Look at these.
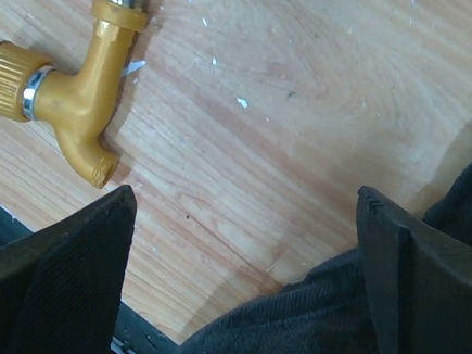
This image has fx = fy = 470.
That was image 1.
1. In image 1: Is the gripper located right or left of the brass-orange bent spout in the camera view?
right
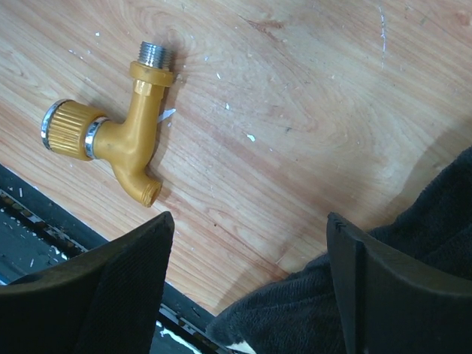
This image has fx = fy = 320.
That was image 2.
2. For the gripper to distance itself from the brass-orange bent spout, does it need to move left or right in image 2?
right
